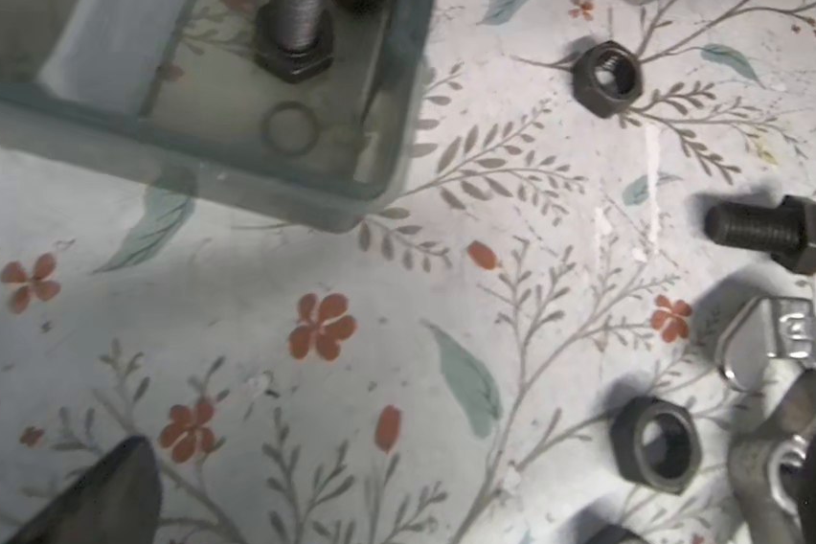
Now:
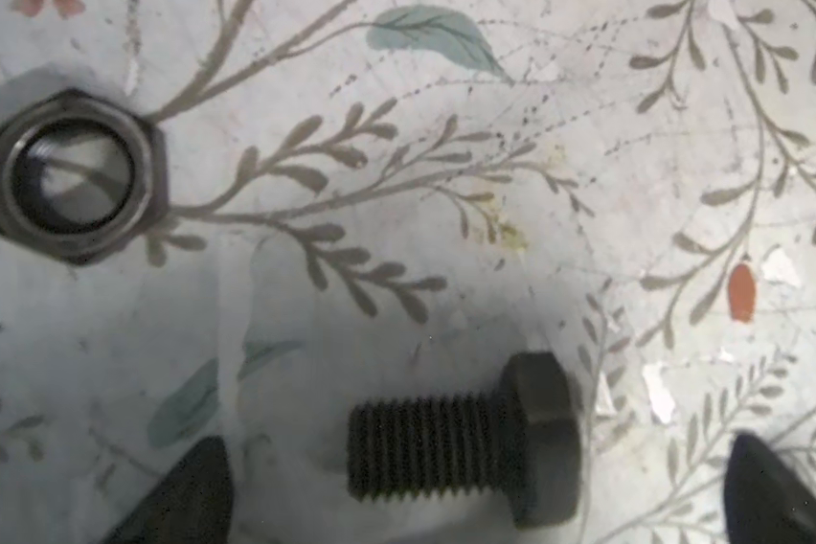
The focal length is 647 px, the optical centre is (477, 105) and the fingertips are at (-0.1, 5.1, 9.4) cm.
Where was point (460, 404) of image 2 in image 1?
[765, 207]
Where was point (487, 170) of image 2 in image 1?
[755, 124]
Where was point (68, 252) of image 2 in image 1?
[602, 109]
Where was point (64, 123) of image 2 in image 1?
[611, 52]
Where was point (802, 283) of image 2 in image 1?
out of view
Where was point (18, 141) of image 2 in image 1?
[595, 56]
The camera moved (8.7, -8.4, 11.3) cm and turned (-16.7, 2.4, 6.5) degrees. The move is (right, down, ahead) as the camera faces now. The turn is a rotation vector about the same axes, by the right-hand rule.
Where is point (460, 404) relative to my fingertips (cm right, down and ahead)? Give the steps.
Same point in image 1: (765, 207)
Lens distortion: small
Without the rotation = (765, 207) rotated by (16.7, -2.4, -6.5) degrees = (733, -14)
Shift in y = -14 − 404 = -418 px
Pixels from centre = -14 − 105 = -119 px
Depth = (focal length × move down − pixels from centre × move ahead) / shift = (647 × (-8.4) − (-119) × 11.3) / (-418) = (-5434.8 − (-1344.7)) / (-418) = -4090.1 / (-418) = 9.8 cm
Right of the camera ≈ -0.3 cm
Down from the camera ≈ 4.2 cm
From the fingertips = (right, down, depth) − fingertips = (-0.3, 4.2, 9.8) − (-0.1, 5.1, 9.4) = (-0.2, -0.9, 0.4) cm
Would the fingertips close on that exact spot? maybe
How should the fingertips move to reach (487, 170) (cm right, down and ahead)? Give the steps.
Same point in image 1: (755, 124)
Lens distortion: small
Without the rotation = (755, 124) rotated by (16.7, -2.4, -6.5) degrees = (724, -98)
Shift in y = -98 − 170 = -268 px
Pixels from centre = -98 − 105 = -203 px
Depth = (focal length × move down − pixels from centre × move ahead) / shift = (647 × (-8.4) − (-203) × 11.3) / (-268) = (-5434.8 − (-2293.9)) / (-268) = -3140.9 / (-268) = 11.7 cm
Right of the camera = (x − centre x) × depth / focal length = (487 − 477) × 11.7 / 647 = 0.2 cm
Down from the camera = (y − centre y) × depth / focal length = (170 − 105) × 11.7 / 647 = 1.2 cm
From the fingertips = (right, down, depth) − fingertips = (0.2, 1.2, 11.7) − (-0.1, 5.1, 9.4) = (0.3, -3.9, 2.3) cm
Would the fingertips close on that exact spot? no
